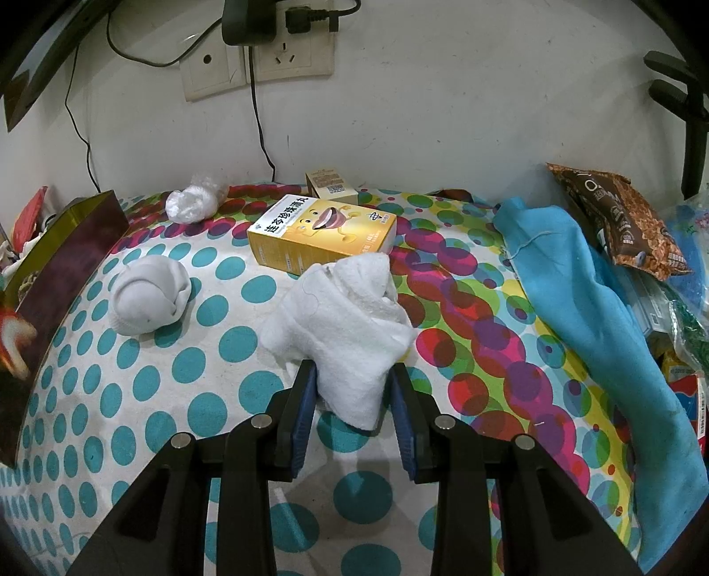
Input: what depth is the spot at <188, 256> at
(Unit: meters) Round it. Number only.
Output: 0.15
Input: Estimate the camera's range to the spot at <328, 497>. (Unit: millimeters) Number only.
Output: 73
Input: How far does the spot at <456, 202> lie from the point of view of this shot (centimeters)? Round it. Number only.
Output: 19
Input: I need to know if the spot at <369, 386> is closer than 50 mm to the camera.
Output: no
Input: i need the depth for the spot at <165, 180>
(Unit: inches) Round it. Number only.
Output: 9
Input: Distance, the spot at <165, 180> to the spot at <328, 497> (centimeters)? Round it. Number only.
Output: 34
